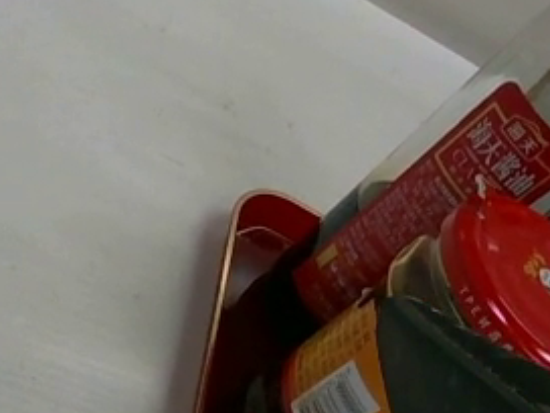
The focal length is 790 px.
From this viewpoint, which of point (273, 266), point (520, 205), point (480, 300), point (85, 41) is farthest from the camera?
point (85, 41)

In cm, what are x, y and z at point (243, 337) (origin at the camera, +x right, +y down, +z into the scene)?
(-1.4, 5.6, 33.8)

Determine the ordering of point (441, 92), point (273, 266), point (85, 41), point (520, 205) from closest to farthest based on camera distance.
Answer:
point (520, 205), point (273, 266), point (85, 41), point (441, 92)

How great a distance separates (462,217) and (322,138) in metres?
0.249

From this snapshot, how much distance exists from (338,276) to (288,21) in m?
0.265

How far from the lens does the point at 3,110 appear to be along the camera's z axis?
344 mm

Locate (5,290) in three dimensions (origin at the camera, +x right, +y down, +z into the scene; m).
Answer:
(-0.103, 0.032, 0.289)

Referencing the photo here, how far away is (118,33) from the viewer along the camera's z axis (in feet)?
1.397

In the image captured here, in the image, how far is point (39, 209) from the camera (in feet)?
1.055

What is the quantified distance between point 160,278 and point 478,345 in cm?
23.5

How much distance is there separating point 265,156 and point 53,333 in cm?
18.0

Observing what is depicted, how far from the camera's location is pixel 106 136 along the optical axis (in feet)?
1.221

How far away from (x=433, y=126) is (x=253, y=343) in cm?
11.7

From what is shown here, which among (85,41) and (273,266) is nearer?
(273,266)

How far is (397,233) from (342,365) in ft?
0.216

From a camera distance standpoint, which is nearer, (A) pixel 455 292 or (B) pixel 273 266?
(A) pixel 455 292

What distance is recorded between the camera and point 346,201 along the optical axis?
33.2 cm

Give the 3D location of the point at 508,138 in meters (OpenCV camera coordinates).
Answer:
(0.075, -0.022, 0.269)

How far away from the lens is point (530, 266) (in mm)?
237

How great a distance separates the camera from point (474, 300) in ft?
0.717

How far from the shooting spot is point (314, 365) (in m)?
0.270

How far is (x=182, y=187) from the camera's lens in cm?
38.2

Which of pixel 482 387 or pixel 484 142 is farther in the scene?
pixel 484 142
